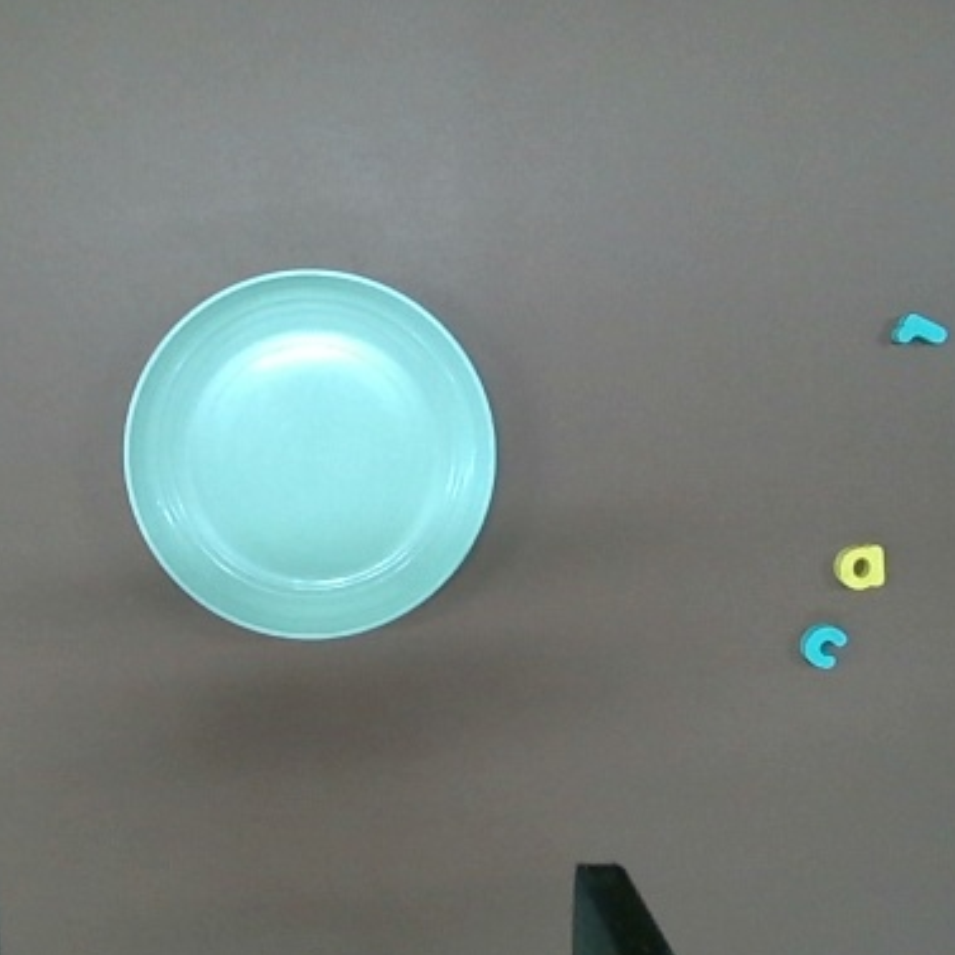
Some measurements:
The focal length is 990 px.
<question>Operator here: in the gripper camera, should I jog up or down to aim at the green plate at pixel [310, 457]?</question>
<answer>up</answer>
<question>Report the depth value at the green plate. (in cm) Don't use digits.</question>
<answer>fifty-four centimetres</answer>
